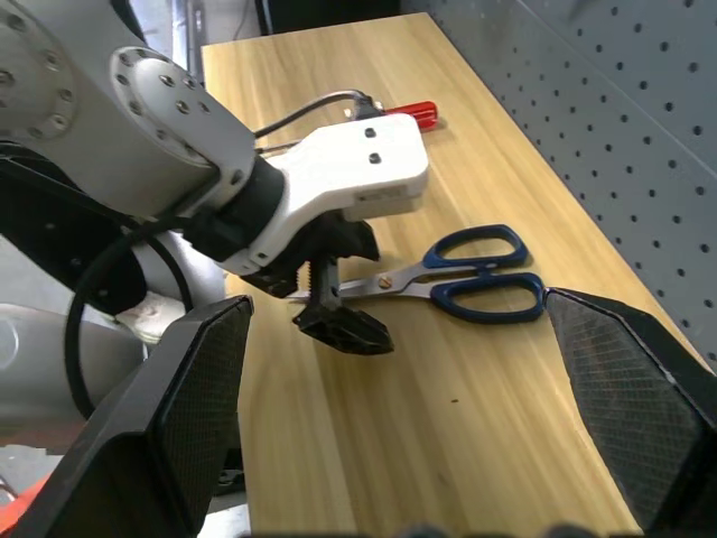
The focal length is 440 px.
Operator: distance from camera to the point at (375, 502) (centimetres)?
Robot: approx. 22.9 centimetres
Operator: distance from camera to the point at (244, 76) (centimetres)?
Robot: approx. 48.2 centimetres
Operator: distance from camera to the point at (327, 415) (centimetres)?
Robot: approx. 25.6 centimetres
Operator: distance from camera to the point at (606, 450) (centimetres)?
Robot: approx. 8.0 centimetres
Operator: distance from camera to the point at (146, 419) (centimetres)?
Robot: approx. 6.1 centimetres
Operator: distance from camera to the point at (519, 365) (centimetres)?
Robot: approx. 27.1 centimetres
